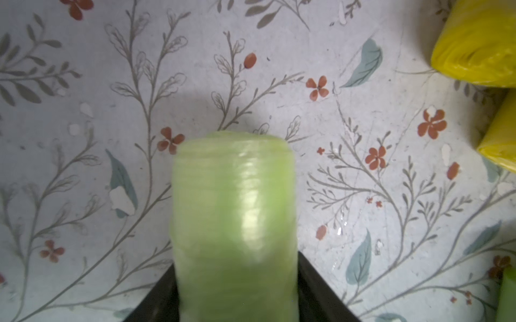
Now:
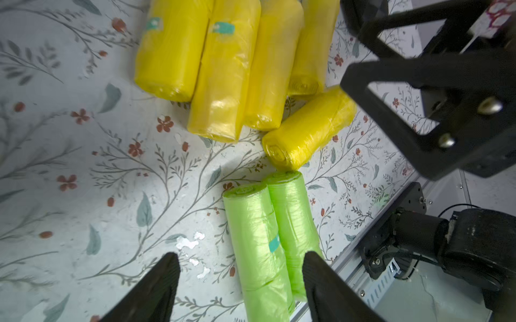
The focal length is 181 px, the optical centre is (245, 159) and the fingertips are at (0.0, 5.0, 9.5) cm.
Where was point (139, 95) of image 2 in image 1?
[407, 65]
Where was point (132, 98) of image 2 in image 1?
[396, 68]
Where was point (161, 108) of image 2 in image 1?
[436, 94]
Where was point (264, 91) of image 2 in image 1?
out of view
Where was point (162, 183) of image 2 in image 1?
[398, 226]
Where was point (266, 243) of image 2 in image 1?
out of view
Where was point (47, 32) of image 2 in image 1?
out of view
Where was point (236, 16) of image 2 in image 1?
out of view
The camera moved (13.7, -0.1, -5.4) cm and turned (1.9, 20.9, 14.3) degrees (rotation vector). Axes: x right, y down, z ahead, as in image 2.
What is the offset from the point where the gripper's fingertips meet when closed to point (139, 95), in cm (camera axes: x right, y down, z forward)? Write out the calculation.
Match in image 1: (407, 65)
Lens distortion: small
With the camera's turn undone = (407, 65) rotated by (-1.9, -20.9, -14.3) degrees = (293, 67)
Parallax in x = 293 − 139 = 154 px
Pixels from centre = 293 − 245 = 48 px
Depth = (focal length × move right − pixels from centre × move ahead) / parallax = (181 × 13.7 − 48 × (-5.4)) / 154 = (2479.7 − (-259.2)) / 154 = 2738.9 / 154 = 17.8 cm
Right of the camera ≈ -10.5 cm
Down from the camera ≈ -5.9 cm
From the fingertips = (right, down, depth) − fingertips = (-10.5, -5.9, 17.8) − (0.0, 5.0, 9.5) = (-10.5, -10.9, 8.3) cm
Between the fingers? no
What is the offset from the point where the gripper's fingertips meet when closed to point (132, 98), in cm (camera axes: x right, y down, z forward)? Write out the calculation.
Match in image 1: (396, 68)
Lens distortion: small
With the camera's turn undone = (396, 68) rotated by (-1.9, -20.9, -14.3) degrees = (286, 69)
Parallax in x = 286 − 132 = 154 px
Pixels from centre = 286 − 245 = 41 px
Depth = (focal length × move right − pixels from centre × move ahead) / parallax = (181 × 13.7 − 41 × (-5.4)) / 154 = (2479.7 − (-221.4)) / 154 = 2701.1 / 154 = 17.5 cm
Right of the camera ≈ -10.9 cm
Down from the camera ≈ -5.6 cm
From the fingertips = (right, down, depth) − fingertips = (-10.9, -5.6, 17.5) − (0.0, 5.0, 9.5) = (-10.9, -10.6, 8.0) cm
Between the fingers? no
